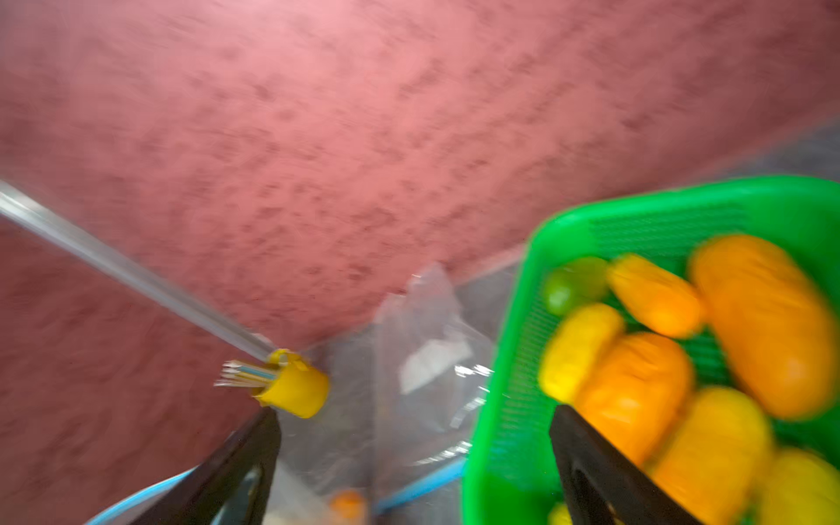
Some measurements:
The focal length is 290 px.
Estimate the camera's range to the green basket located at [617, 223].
It's about 36.1 centimeters away.
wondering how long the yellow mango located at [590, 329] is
I'd guess 11.4 centimeters.
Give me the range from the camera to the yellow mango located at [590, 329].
Approximately 32.1 centimeters.
